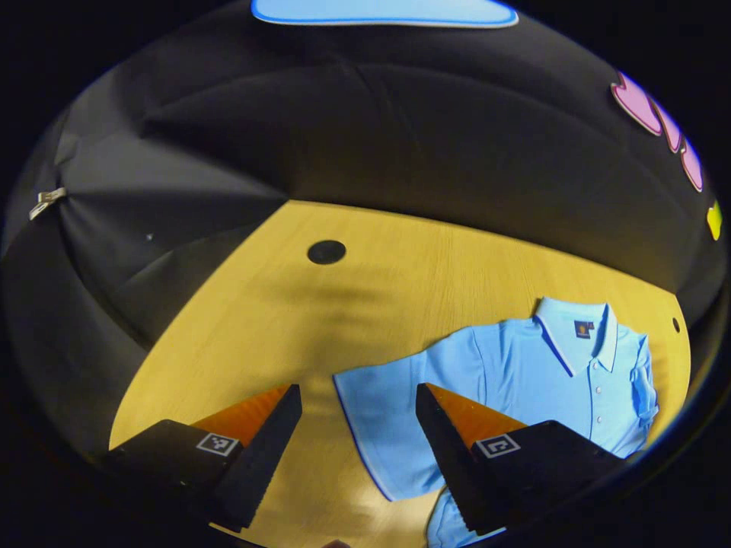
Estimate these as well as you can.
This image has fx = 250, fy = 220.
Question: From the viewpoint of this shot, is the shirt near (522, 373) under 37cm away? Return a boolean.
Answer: True

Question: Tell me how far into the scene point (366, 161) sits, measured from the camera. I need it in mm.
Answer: 285mm.

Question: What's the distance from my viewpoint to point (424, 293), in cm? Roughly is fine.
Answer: 27cm.

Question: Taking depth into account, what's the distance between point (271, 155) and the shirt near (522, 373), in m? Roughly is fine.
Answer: 0.43m.

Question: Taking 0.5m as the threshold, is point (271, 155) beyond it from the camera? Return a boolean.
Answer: False

